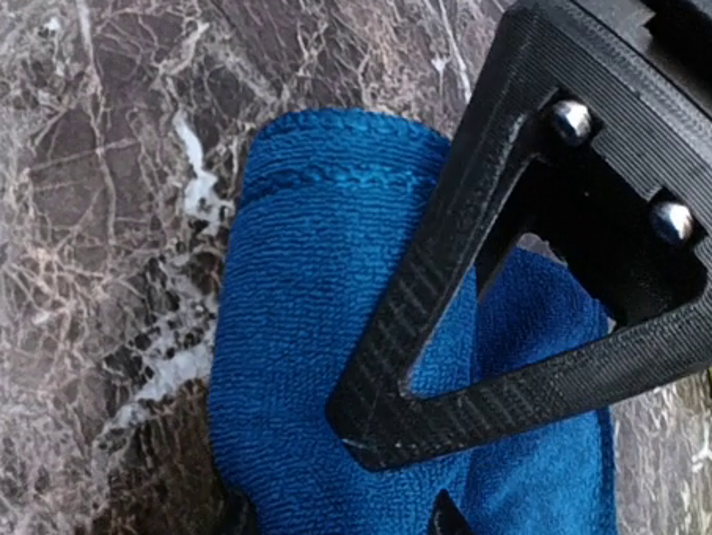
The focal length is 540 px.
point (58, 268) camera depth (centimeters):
10.0
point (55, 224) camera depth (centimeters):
10.2
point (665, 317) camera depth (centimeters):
6.8
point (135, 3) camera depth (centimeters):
12.8
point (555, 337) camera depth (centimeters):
15.7
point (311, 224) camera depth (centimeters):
9.5
